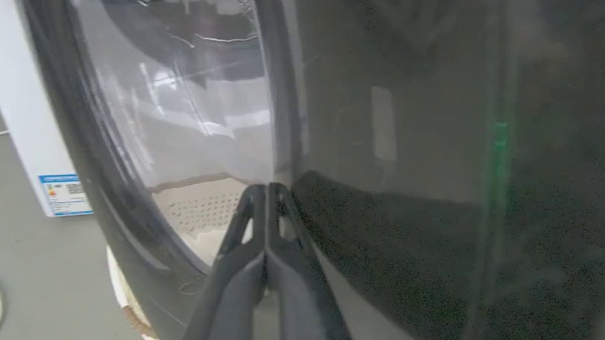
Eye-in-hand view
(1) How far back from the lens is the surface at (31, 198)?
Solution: Maybe 0.664 m.
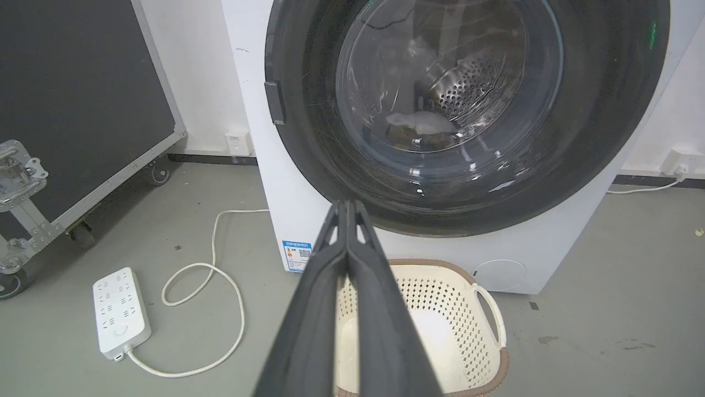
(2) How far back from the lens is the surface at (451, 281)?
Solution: Maybe 0.547 m.
